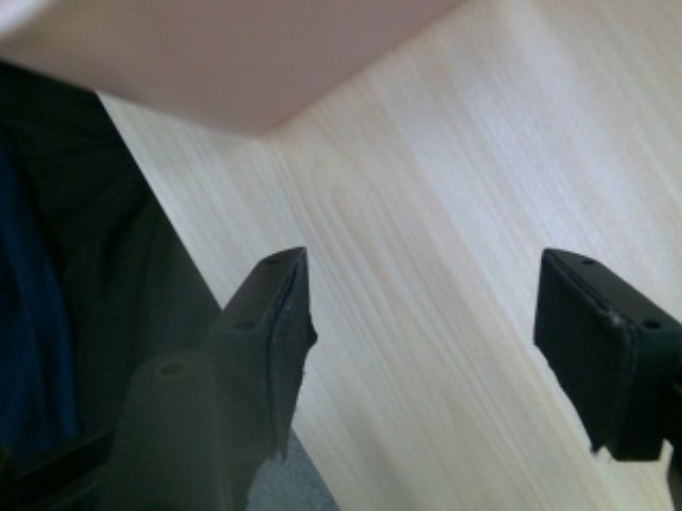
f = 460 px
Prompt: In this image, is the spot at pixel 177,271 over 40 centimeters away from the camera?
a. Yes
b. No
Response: b. No

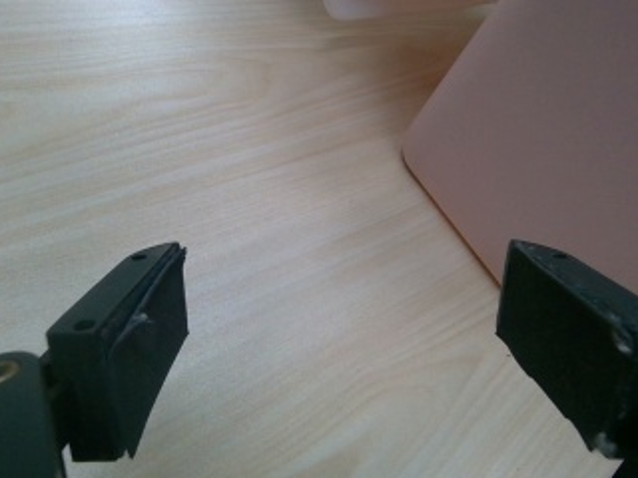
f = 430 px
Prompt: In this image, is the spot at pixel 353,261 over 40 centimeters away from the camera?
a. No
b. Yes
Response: a. No

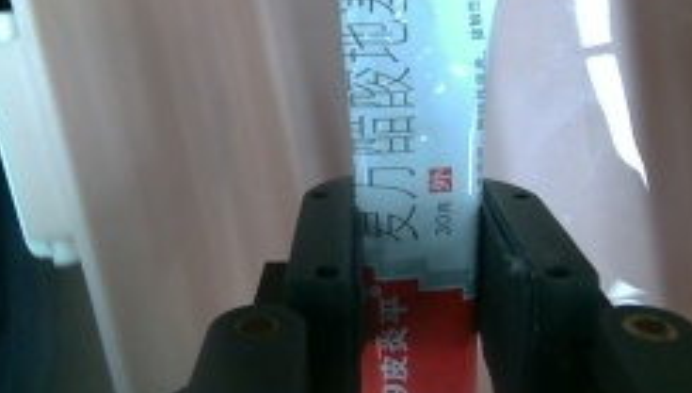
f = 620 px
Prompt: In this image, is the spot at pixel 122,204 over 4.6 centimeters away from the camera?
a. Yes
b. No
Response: a. Yes

